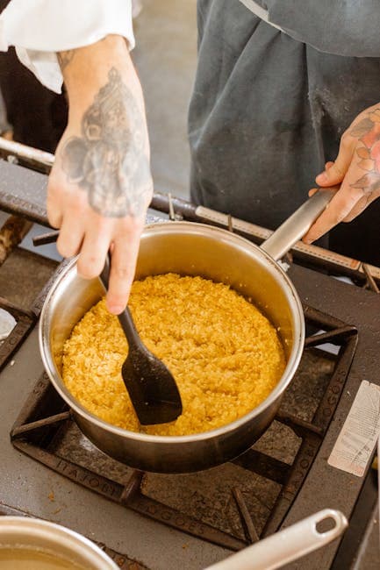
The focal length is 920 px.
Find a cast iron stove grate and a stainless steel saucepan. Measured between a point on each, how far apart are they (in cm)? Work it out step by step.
Cast iron stove grate: pixel (221, 488), depth ≈ 87.9 cm
Stainless steel saucepan: pixel (208, 265), depth ≈ 95.2 cm
Gap across the image ≈ 21.5 cm
Depth gap = 95.2 − 87.9 = 7.3 cm
Total distance = √(gap across the image² + depth gap²) = √(21.5² + 7.3²) = 22.7 cm
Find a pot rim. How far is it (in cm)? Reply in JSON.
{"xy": [204, 434], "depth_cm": 75.9}
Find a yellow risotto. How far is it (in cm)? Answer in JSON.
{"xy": [187, 345], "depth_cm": 90.4}
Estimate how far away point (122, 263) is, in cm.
76.1
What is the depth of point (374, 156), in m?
0.903
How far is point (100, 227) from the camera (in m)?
0.738
